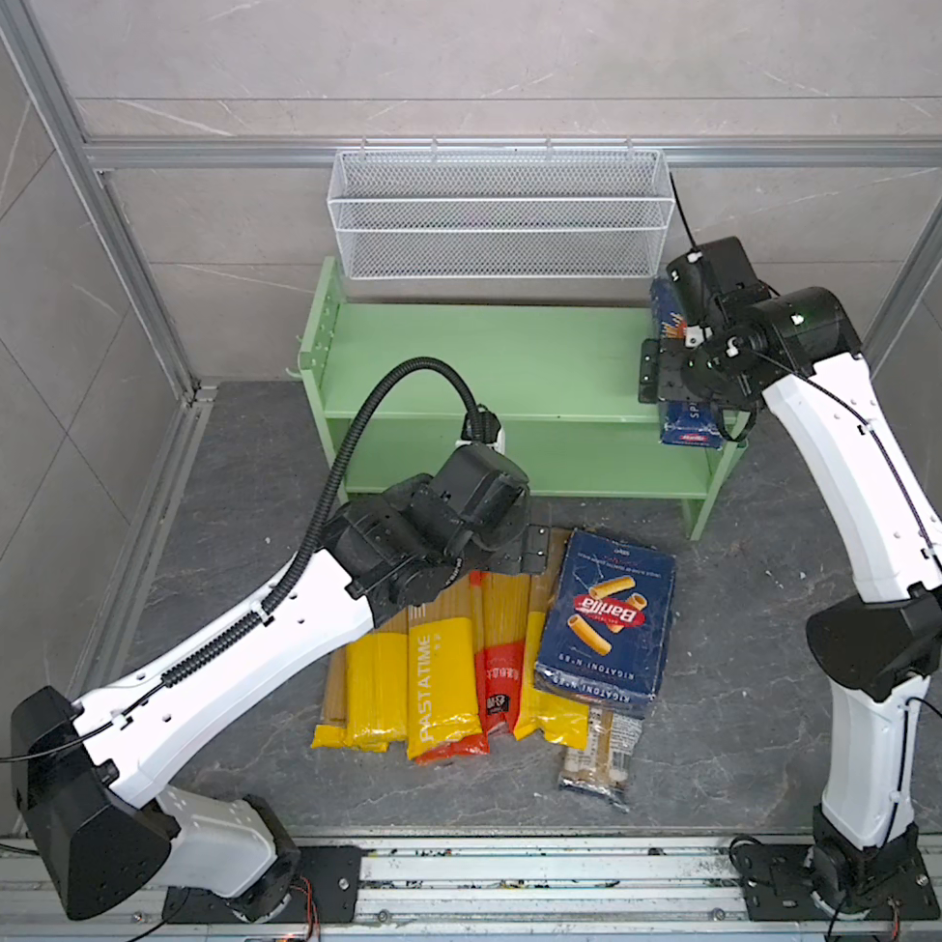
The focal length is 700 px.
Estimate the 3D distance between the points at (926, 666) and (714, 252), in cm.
37.3
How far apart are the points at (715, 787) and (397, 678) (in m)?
0.39
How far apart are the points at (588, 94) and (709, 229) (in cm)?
28.1
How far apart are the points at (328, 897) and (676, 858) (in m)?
0.38
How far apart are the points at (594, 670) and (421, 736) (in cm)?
21.1
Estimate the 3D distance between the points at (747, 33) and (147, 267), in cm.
89.3
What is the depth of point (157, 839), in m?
0.44
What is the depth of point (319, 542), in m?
0.49
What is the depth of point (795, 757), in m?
0.84
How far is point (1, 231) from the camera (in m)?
0.80
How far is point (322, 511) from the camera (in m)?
0.49
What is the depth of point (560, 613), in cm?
85.5
